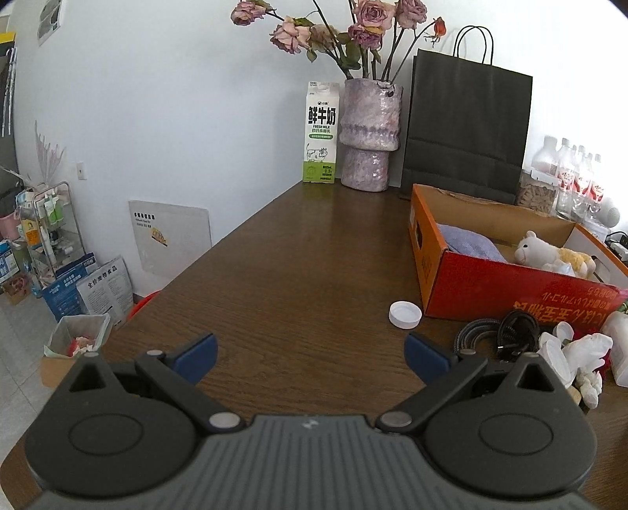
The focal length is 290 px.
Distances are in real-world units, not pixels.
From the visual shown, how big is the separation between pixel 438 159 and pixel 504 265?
396mm

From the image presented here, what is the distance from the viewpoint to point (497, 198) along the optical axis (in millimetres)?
516

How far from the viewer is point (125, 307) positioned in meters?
1.22

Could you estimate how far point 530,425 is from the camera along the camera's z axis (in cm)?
4.6

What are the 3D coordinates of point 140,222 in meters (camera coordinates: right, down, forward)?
(-0.690, -0.164, 1.036)

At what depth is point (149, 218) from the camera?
1.01 m

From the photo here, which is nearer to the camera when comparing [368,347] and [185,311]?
[368,347]

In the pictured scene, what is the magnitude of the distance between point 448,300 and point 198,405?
0.24 metres

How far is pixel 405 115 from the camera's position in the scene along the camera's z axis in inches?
22.07

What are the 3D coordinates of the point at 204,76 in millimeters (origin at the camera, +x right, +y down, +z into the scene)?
(-313, -547, 694)

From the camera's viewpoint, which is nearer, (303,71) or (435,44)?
(435,44)

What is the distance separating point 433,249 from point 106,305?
1.38 meters

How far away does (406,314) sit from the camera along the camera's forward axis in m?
0.25

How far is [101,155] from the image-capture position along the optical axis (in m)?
0.96

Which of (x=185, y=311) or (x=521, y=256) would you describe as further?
(x=521, y=256)

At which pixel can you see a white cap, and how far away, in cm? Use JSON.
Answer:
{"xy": [405, 315], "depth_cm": 25.0}

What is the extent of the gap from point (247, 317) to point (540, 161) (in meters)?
0.74

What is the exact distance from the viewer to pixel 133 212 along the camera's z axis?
40.34 inches

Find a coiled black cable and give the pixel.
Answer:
(499, 334)
